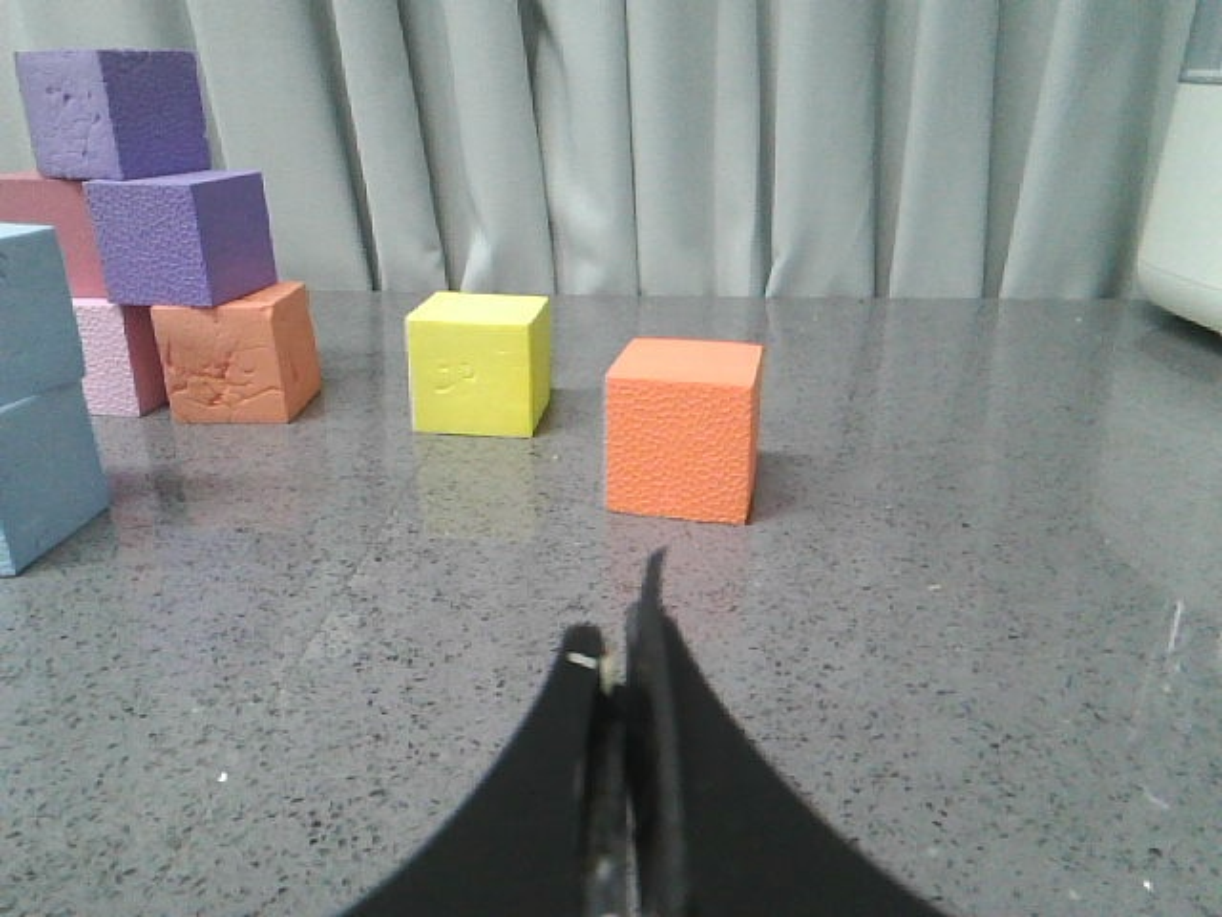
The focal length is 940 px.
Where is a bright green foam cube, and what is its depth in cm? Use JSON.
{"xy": [478, 344], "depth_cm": 46.0}
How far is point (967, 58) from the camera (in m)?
0.687
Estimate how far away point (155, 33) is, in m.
0.736
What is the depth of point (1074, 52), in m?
0.679
